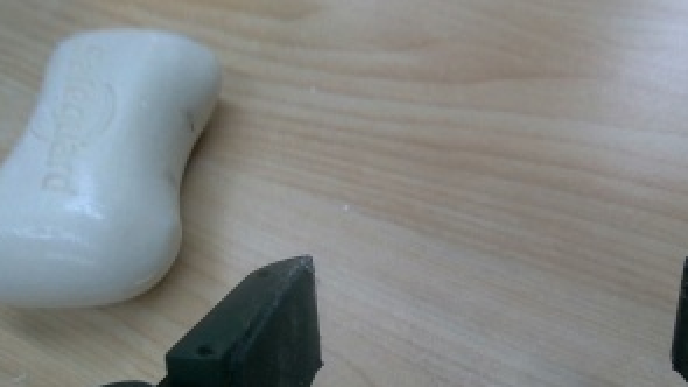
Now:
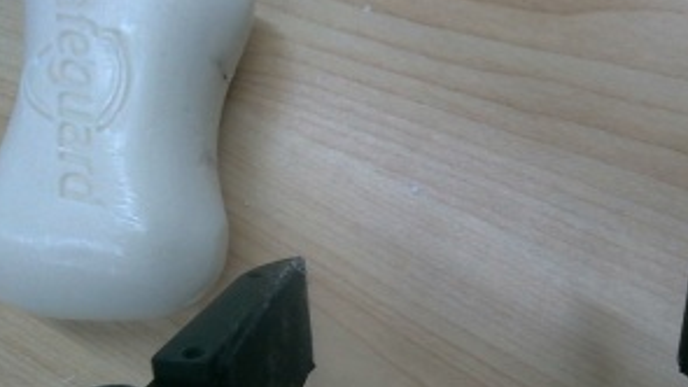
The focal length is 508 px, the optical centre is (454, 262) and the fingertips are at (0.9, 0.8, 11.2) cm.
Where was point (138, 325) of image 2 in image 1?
[84, 320]
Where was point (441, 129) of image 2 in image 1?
[368, 164]
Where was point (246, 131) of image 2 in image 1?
[207, 175]
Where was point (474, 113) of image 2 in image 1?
[396, 151]
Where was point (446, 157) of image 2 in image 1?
[372, 183]
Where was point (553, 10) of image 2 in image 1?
[458, 81]
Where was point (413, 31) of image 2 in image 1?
[349, 101]
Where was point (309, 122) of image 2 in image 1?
[259, 166]
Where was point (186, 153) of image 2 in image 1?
[150, 168]
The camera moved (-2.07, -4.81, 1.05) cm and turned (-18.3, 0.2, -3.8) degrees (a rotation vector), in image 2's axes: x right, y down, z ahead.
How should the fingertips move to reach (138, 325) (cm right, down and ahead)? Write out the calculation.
In image 1: (84, 320)
Lens distortion: small
With the camera's turn undone = (84, 320) rotated by (18.3, -0.2, 3.8) degrees = (75, 130)
Parallax in y = 130 - 325 = -195 px
Pixels from centre = 130 - 262 = -132 px
Depth = (focal length × move down - pixels from centre × move ahead) / parallax = (508 × (-4.81) - (-132) × 1.05) / (-195) = (-2443.48 - (-138.6)) / (-195) = -2304.88 / (-195) = 11.8 cm
Right of the camera = (x - centre x) × depth / focal length = (138 - 454) × 11.8 / 508 = -7.3 cm
Down from the camera = (y - centre y) × depth / focal length = (325 - 262) × 11.8 / 508 = 1.5 cm
From the fingertips = (right, down, depth) - fingertips = (-7.3, 1.5, 11.8) - (0.9, 0.8, 11.2) = (-8.2, 0.7, 0.6) cm
Between the fingers? no
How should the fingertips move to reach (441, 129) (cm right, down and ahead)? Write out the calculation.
In image 1: (368, 164)
Lens distortion: small
With the camera's turn undone = (368, 164) rotated by (18.3, -0.2, 3.8) degrees = (369, -29)
Parallax in y = -29 - 129 = -158 px
Pixels from centre = -29 - 262 = -291 px
Depth = (focal length × move down - pixels from centre × move ahead) / parallax = (508 × (-4.81) - (-291) × 1.05) / (-158) = (-2443.48 - (-305.55)) / (-158) = -2137.93 / (-158) = 13.5 cm
Right of the camera = (x - centre x) × depth / focal length = (441 - 454) × 13.5 / 508 = -0.3 cm
Down from the camera = (y - centre y) × depth / focal length = (129 - 262) × 13.5 / 508 = -3.5 cm
From the fingertips = (right, down, depth) - fingertips = (-0.3, -3.5, 13.5) - (0.9, 0.8, 11.2) = (-1.2, -4.3, 2.3) cm
Between the fingers? no
